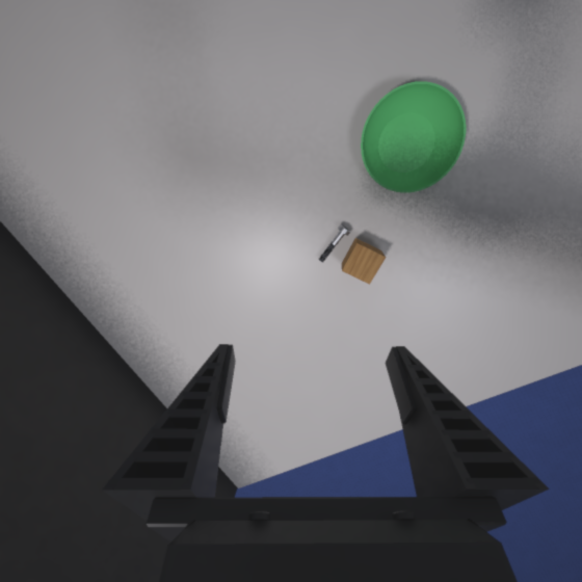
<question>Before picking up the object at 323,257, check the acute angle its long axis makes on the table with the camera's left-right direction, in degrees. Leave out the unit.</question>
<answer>56</answer>
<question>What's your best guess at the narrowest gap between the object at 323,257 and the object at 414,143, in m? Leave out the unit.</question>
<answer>0.057</answer>
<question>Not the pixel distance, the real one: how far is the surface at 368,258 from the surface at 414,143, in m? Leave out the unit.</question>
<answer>0.125</answer>
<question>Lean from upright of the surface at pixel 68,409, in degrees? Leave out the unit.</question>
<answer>0</answer>
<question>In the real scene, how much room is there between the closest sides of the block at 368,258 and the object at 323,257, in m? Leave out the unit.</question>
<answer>0.009</answer>
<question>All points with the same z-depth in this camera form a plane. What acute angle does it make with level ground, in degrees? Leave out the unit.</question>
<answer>22</answer>
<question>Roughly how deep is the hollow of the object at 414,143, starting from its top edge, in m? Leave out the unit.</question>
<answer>0.024</answer>
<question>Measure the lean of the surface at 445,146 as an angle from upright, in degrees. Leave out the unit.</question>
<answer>43</answer>
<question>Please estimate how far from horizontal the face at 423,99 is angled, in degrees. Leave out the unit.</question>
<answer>49</answer>
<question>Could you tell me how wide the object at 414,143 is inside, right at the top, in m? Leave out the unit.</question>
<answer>0.091</answer>
